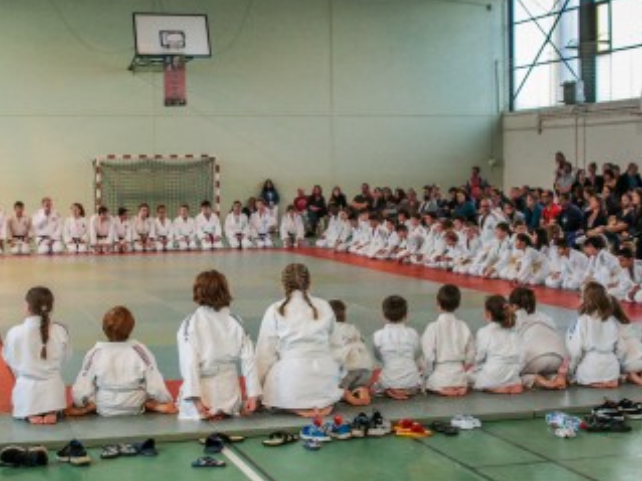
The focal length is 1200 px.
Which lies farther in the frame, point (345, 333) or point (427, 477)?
point (345, 333)

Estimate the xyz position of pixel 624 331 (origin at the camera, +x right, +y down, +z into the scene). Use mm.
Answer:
(2529, 754, 9871)

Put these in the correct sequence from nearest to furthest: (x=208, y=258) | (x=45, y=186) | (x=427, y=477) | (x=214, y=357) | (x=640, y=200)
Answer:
1. (x=427, y=477)
2. (x=214, y=357)
3. (x=640, y=200)
4. (x=208, y=258)
5. (x=45, y=186)

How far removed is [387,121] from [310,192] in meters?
2.74

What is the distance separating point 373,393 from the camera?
926 cm

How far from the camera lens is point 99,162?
28517mm

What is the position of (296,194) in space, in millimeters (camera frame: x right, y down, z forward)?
(-607, -1171, 30311)

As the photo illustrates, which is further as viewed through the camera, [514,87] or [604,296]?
[514,87]

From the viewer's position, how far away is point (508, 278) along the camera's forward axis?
18854mm

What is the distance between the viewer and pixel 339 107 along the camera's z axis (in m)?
30.6

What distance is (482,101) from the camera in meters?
31.5

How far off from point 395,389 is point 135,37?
63.9 ft

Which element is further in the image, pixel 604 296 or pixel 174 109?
pixel 174 109

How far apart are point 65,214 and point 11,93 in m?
3.04

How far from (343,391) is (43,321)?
2215mm

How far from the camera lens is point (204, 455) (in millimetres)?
7540

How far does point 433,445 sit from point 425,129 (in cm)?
2389

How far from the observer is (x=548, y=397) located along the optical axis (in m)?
9.10

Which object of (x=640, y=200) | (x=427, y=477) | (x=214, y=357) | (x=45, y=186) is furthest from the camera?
(x=45, y=186)

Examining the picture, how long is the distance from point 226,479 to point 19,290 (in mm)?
11043

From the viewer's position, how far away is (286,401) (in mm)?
8553

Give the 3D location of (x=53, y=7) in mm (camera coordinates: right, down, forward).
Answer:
(-6243, -5452, 28199)

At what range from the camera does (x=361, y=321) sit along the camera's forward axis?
45.5 ft
